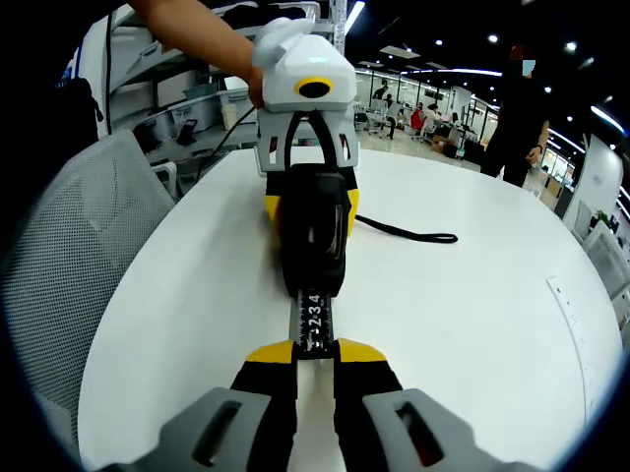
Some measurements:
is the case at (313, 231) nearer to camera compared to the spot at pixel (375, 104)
yes
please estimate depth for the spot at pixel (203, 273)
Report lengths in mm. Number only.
174
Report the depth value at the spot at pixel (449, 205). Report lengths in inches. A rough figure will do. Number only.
12
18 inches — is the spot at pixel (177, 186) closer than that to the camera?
no
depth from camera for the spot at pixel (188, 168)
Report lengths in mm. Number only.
1229
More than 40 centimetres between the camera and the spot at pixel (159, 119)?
yes
